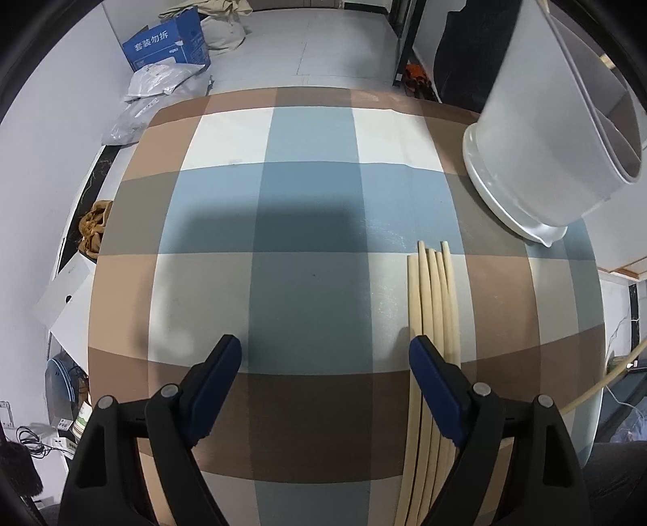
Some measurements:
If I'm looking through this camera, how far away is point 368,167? about 15 centimetres
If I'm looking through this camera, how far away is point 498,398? about 6 centimetres
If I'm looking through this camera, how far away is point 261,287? about 12 centimetres
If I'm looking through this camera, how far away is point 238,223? about 13 centimetres
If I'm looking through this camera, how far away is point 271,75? about 74 centimetres
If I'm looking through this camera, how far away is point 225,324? about 12 centimetres
